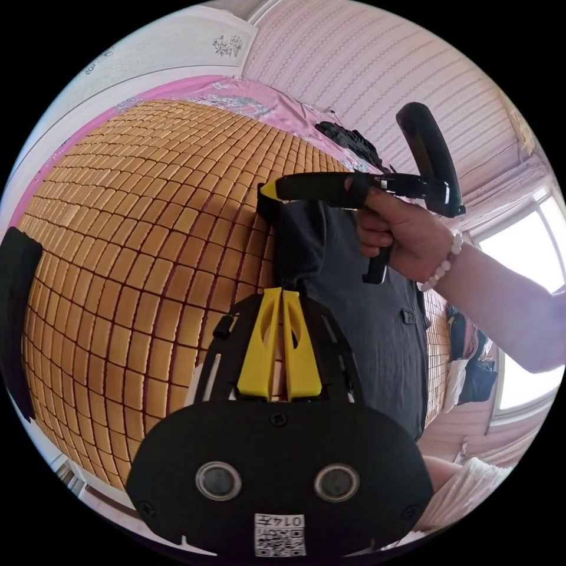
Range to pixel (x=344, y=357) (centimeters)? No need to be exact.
Approximately 7 cm

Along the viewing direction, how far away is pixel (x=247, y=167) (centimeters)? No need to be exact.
Approximately 26 cm

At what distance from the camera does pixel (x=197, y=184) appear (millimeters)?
Approximately 206 mm

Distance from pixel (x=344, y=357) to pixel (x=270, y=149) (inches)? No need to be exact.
Approximately 18 in

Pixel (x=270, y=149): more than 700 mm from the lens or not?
Nope

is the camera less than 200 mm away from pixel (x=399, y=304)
Nope

